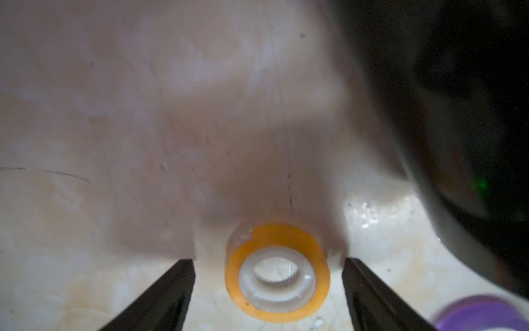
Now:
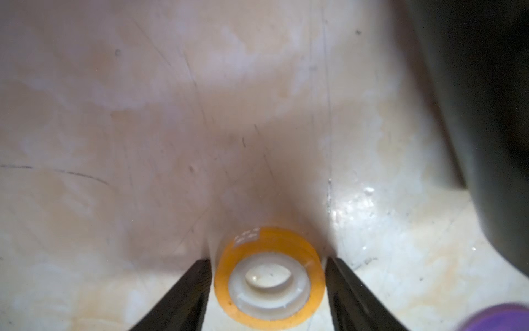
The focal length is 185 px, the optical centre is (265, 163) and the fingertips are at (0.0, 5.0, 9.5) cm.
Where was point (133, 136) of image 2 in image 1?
[109, 139]
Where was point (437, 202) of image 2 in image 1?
[395, 193]
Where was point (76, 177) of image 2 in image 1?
[62, 177]
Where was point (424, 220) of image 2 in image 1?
[385, 211]
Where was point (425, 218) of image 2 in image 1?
[386, 208]
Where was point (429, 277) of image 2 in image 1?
[397, 267]
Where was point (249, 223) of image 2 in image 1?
[218, 216]
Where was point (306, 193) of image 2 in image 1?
[270, 187]
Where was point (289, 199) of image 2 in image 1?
[254, 192]
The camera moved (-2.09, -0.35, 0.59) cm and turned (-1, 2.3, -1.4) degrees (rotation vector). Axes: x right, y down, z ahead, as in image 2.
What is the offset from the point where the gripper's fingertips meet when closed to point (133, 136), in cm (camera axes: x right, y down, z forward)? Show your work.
In image 1: (109, 139)
Lens distortion: small
With the camera's turn undone = (109, 139) rotated by (1, -2.3, 1.4) degrees = (96, 131)
Shift in x = 96 - 133 = -37 px
Pixels from centre = 96 - 265 = -169 px
Depth = (focal length * move right - pixels from centre * move ahead) / shift = (185 * (-2.09) - (-169) * 0.59) / (-37) = (-386.65 - (-99.71)) / (-37) = -286.94 / (-37) = 7.8 cm
Right of the camera = (x - centre x) * depth / focal length = (133 - 265) * 7.8 / 185 = -5.6 cm
Down from the camera = (y - centre y) * depth / focal length = (136 - 163) * 7.8 / 185 = -1.1 cm
From the fingertips = (right, down, depth) - fingertips = (-5.6, -1.1, 7.8) - (0.0, 5.0, 9.5) = (-5.6, -6.1, -1.7) cm
Is that point where the fingertips would close? no
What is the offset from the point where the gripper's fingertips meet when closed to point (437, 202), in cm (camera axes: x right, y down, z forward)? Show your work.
In image 1: (395, 193)
Lens distortion: small
With the camera's turn undone = (395, 193) rotated by (1, -2.3, 1.4) degrees = (383, 192)
Shift in x = 383 - 437 = -54 px
Pixels from centre = 383 - 265 = 118 px
Depth = (focal length * move right - pixels from centre * move ahead) / shift = (185 * (-2.09) - 118 * 0.59) / (-54) = (-386.65 - 69.62) / (-54) = -456.27 / (-54) = 8.4 cm
Right of the camera = (x - centre x) * depth / focal length = (437 - 265) * 8.4 / 185 = 7.8 cm
Down from the camera = (y - centre y) * depth / focal length = (202 - 163) * 8.4 / 185 = 1.8 cm
From the fingertips = (right, down, depth) - fingertips = (7.8, 1.8, 8.4) - (0.0, 5.0, 9.5) = (7.8, -3.2, -1.1) cm
Is that point where the fingertips would close? no
